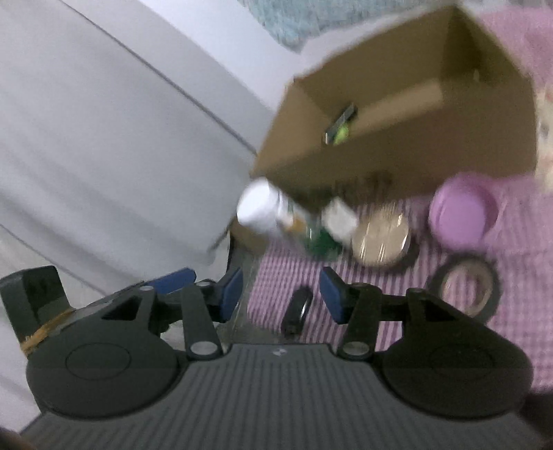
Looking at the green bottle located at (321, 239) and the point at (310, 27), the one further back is the point at (310, 27).
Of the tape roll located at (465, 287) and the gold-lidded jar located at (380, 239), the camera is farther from the gold-lidded jar.
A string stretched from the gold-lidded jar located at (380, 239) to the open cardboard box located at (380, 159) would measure 8.8 cm.
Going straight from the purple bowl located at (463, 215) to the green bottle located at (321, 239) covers 17.1 cm.
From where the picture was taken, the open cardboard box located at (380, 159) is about 26.7 cm away.
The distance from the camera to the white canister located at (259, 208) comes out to 30.8 cm.
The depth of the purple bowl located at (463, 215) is 22.5 cm.
